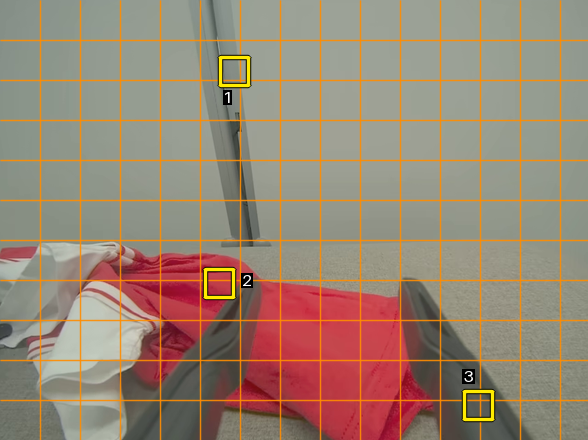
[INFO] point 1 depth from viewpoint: 65.8 cm
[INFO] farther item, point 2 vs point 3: point 2
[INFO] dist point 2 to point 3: 24.4 cm
